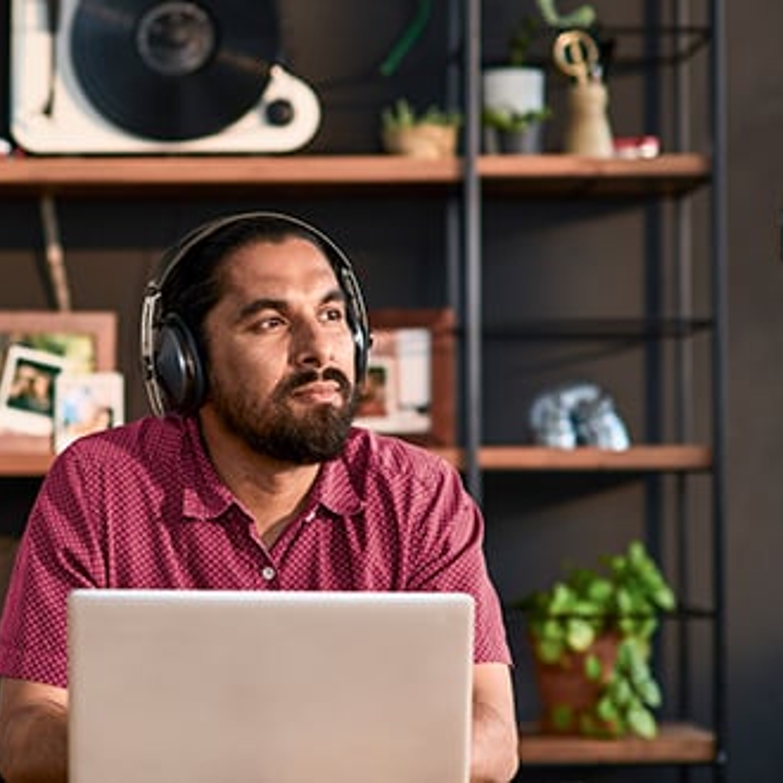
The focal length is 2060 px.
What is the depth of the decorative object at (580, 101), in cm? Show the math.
Edges: (575, 29), (590, 157)
True span ≈ 24.2 cm
Apparent span = √((590 − 575)² + (157 − 29)²) = 129 px
Depth = focal length × true span ÷ apparent span = 2060 × 24.2 ÷ 129 = 386.4 cm
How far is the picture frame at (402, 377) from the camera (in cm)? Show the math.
Edges: (409, 309), (409, 439)
True span ≈ 24.7 cm
Apparent span = 439 − 309 = 130 px
Depth = focal length × true span ÷ apparent span = 2060 × 24.7 ÷ 130 = 391.4 cm
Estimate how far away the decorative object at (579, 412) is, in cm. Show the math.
Edges: (528, 425), (628, 429)
True span ≈ 18.8 cm
Apparent span = √((628 − 528)² + (429 − 425)²) = 100 px
Depth = focal length × true span ÷ apparent span = 2060 × 18.8 ÷ 100 = 387.3 cm
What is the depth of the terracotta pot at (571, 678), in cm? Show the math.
Edges: (605, 632), (605, 736)
True span ≈ 19.1 cm
Apparent span = 736 − 632 = 104 px
Depth = focal length × true span ÷ apparent span = 2060 × 19.1 ÷ 104 = 378.3 cm
